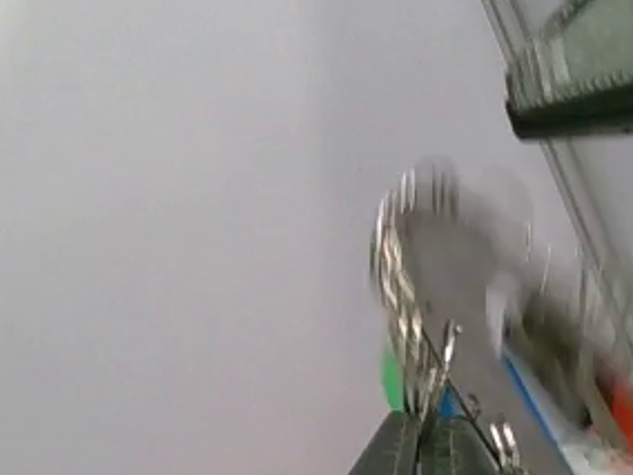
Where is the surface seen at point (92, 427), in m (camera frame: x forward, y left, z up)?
(0.705, 0.176, -0.152)

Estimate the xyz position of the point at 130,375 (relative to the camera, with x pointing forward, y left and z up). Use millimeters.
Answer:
(721, 149, -113)

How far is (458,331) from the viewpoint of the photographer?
0.503ft

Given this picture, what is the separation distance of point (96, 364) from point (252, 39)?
12.07 inches

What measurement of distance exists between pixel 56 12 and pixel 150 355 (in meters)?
0.274

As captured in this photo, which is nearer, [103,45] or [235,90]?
[103,45]

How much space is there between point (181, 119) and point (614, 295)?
53.0cm

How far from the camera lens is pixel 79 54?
71.6 centimetres

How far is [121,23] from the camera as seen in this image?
0.732 m

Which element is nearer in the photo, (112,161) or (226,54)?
(112,161)

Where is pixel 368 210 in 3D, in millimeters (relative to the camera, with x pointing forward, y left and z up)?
(834, -51, 24)

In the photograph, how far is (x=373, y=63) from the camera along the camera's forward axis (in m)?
0.843

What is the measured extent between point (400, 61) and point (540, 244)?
253 millimetres

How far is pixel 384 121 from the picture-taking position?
2.776ft

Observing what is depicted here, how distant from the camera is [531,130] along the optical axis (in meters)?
0.175

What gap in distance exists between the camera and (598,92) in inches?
6.49

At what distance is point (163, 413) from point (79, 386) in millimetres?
72

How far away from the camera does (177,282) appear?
74.3cm

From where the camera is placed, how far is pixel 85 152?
2.345 ft

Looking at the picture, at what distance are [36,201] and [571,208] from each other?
0.558 m
